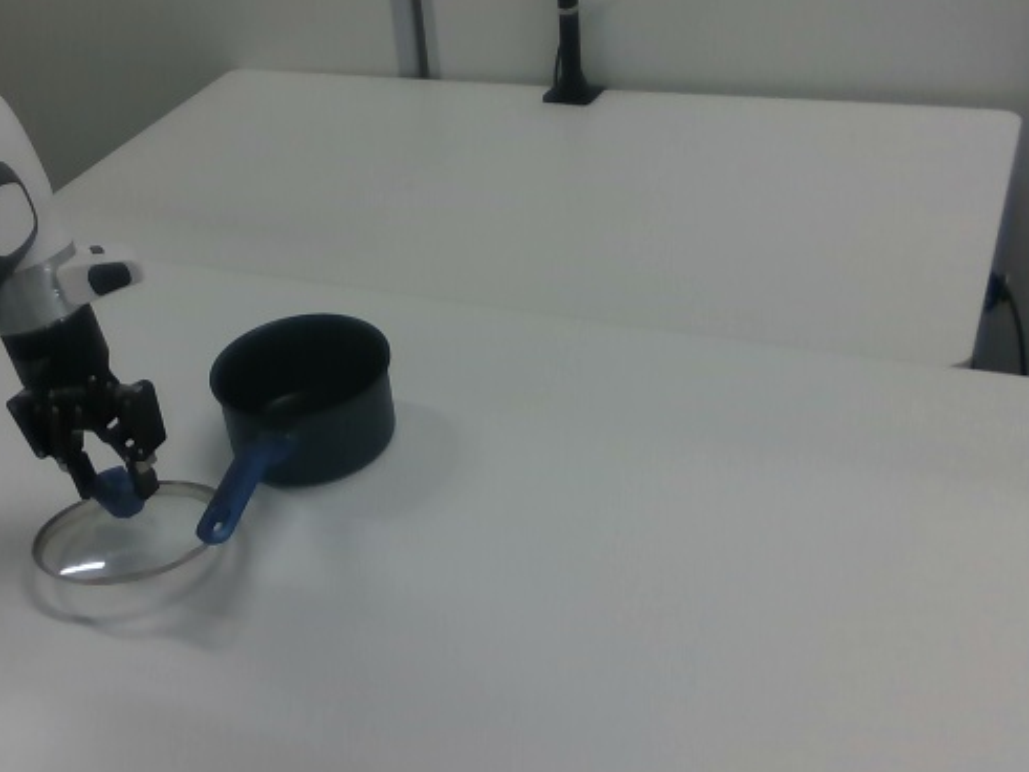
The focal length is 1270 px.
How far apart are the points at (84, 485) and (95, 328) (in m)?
0.155
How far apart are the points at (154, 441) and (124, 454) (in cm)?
2.8
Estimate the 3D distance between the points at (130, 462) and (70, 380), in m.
0.089
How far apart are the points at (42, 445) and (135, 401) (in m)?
0.125
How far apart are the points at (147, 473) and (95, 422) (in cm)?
6.3
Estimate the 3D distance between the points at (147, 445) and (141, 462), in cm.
2.7
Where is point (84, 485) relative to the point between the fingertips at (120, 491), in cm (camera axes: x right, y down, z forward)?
-3.2, -0.5, 0.5
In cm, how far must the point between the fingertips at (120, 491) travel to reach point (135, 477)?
4.3
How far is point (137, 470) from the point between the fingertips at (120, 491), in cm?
4.6
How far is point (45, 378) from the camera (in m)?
1.011
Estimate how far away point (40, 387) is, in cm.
101.6
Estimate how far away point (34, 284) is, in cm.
97.5
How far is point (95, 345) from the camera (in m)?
1.027
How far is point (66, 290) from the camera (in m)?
0.988
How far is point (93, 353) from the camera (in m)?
1.023
